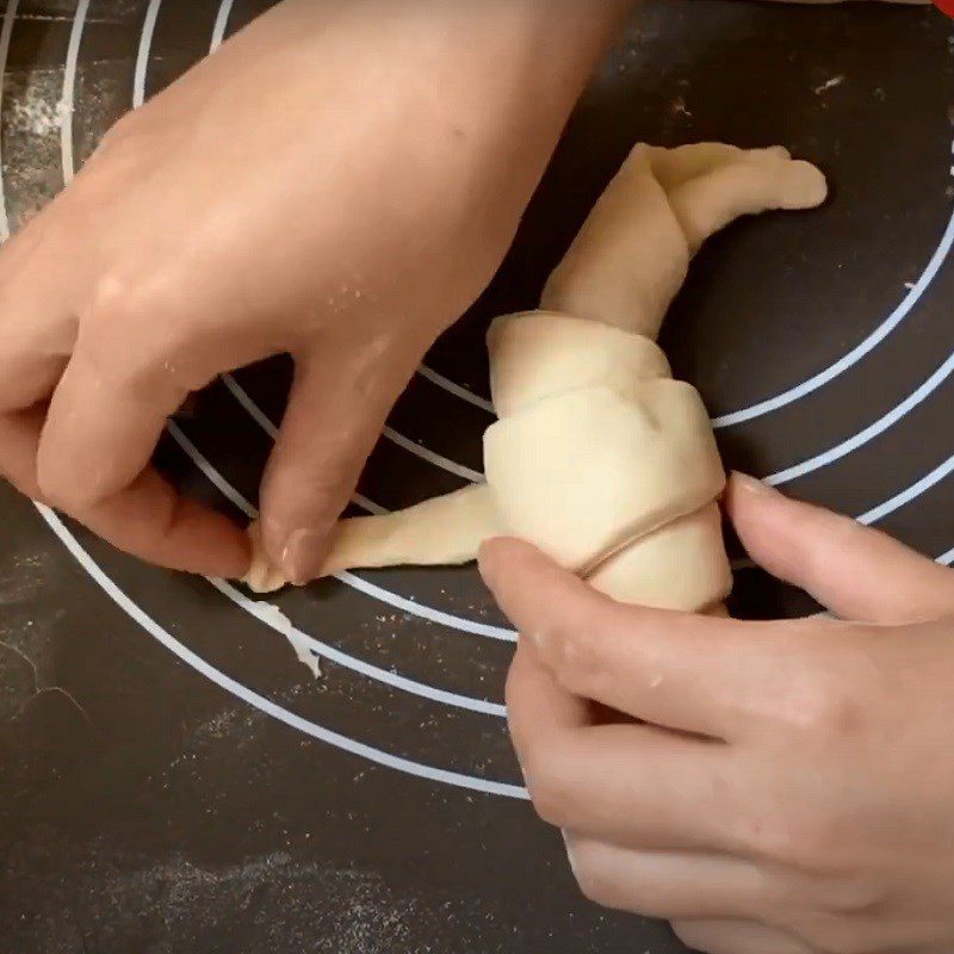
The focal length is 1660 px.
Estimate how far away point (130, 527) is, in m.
0.380
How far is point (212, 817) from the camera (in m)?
0.390
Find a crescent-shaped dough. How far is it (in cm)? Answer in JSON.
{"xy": [604, 401], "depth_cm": 37.4}
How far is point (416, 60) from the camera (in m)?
0.347
